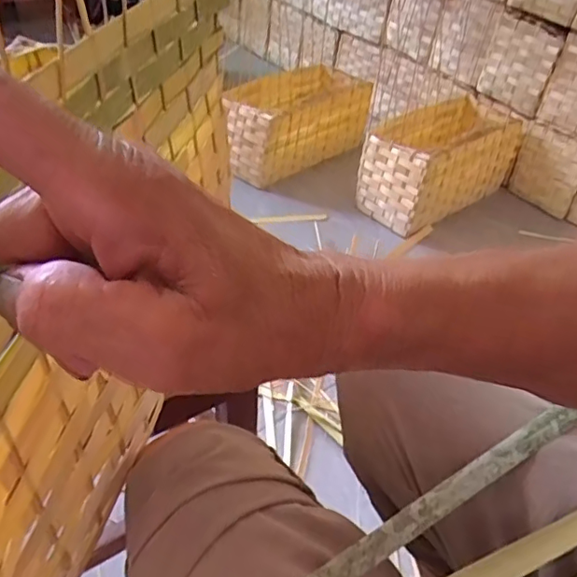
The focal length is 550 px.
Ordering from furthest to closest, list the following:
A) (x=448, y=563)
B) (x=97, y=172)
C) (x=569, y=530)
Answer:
(x=448, y=563)
(x=569, y=530)
(x=97, y=172)

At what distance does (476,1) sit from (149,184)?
1766mm

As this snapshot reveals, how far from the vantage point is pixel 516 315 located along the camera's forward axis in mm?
205

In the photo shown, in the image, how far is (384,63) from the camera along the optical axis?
1.799 metres

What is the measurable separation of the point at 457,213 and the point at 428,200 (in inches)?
6.24

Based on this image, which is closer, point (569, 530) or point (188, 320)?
point (188, 320)

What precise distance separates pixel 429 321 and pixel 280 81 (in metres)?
1.615

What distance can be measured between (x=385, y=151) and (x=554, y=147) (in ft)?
1.478

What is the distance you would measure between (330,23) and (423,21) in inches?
19.11

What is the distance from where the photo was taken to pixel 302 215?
1.430 meters

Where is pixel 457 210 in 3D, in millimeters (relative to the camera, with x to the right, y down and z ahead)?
(442, -205, 1445)

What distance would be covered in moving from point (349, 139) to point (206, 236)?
1616mm

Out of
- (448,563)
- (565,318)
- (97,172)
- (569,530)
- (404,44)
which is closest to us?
(97,172)

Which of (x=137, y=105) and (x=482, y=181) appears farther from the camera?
(x=482, y=181)

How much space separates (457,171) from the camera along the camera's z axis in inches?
53.25

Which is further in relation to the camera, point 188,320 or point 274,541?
point 274,541

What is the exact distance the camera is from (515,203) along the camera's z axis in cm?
150.8

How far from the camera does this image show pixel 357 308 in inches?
7.23

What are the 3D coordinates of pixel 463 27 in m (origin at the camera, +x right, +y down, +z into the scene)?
(0.518, -0.772, 1.627)

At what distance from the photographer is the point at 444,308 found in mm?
198

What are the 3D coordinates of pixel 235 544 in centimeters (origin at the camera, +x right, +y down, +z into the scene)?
(-3.0, 14.8, 31.8)

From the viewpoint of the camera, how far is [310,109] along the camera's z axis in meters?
1.506

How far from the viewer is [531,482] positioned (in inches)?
13.41
